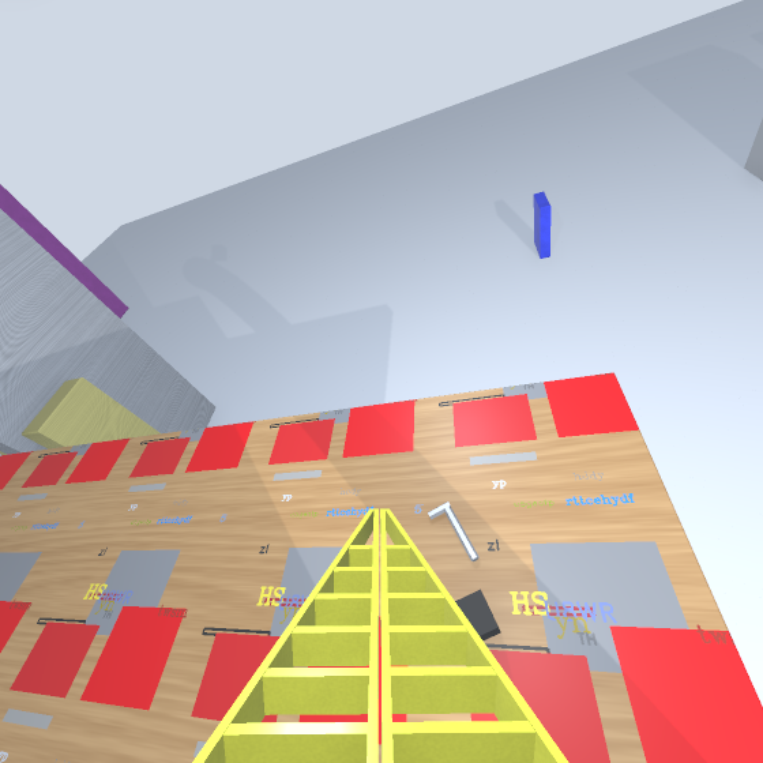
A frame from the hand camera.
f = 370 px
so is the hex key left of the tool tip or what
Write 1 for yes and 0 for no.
0
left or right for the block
Right.
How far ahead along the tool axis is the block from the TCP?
159 millimeters.
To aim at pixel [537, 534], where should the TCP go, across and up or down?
Right by 166 millimeters; down by 147 millimeters.
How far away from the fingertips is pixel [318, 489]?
387 millimeters.
